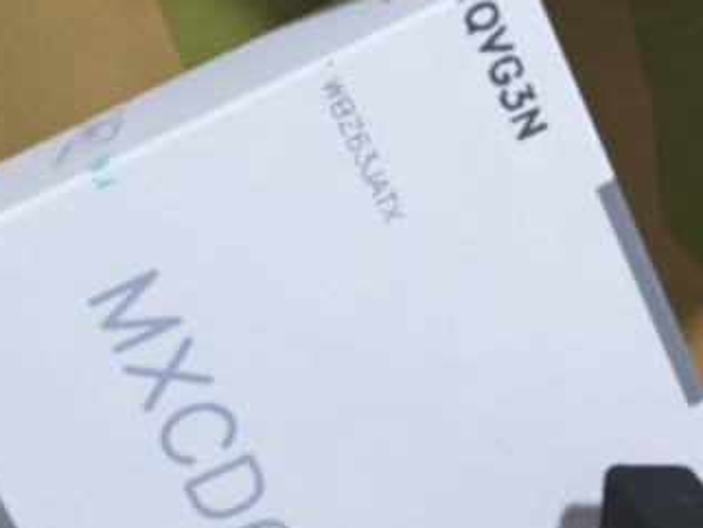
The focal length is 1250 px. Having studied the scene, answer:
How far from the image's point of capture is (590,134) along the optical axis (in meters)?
0.125

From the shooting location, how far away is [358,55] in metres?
0.121

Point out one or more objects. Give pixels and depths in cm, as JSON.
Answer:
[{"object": "box", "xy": [241, 391], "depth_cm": 12.8}]

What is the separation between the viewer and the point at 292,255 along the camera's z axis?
4.92 inches

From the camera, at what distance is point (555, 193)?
126 millimetres

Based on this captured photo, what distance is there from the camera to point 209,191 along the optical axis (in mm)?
122

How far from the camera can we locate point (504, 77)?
123 mm
